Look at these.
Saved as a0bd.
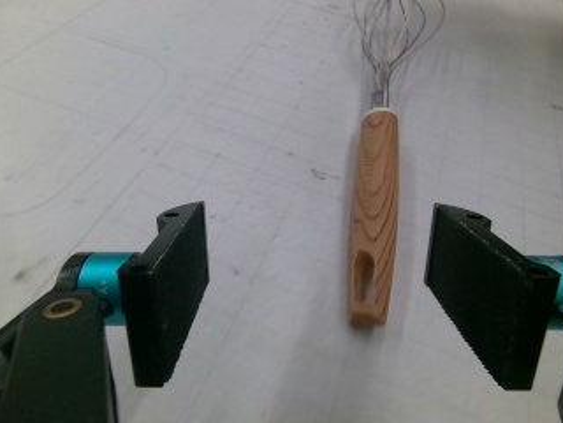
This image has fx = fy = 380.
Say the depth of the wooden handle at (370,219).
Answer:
17.2 centimetres
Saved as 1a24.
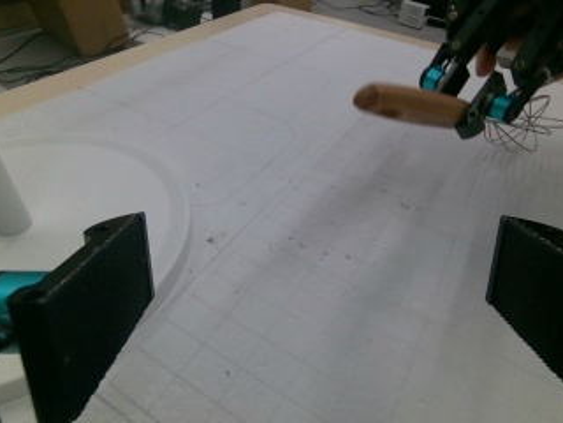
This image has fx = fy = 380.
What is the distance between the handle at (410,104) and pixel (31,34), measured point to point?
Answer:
234.9 centimetres
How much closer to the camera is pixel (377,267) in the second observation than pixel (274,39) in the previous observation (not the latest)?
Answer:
5.0 centimetres
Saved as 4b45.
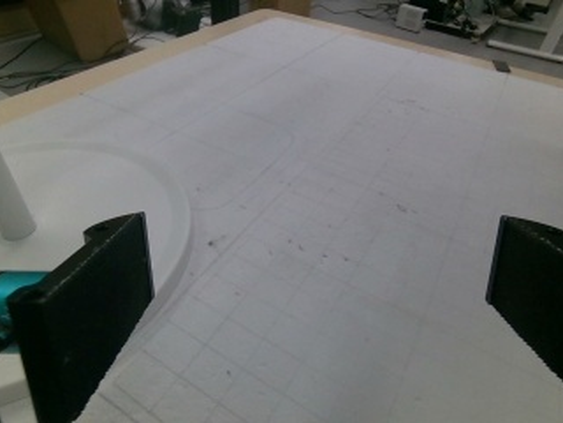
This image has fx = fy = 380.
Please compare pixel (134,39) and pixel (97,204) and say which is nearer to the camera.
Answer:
pixel (97,204)
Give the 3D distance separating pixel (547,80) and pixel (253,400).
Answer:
61.1 centimetres
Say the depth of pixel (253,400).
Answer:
17.9 centimetres
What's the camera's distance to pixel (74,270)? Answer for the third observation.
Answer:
6.5 centimetres
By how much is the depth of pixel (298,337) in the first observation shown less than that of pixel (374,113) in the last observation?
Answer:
26.0 centimetres
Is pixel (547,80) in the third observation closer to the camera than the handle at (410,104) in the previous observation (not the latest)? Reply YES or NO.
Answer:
NO
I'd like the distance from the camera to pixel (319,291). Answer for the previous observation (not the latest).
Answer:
22.5 centimetres
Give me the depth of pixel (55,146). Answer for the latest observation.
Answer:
30.5 centimetres
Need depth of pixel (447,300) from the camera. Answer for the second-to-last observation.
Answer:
22.7 centimetres
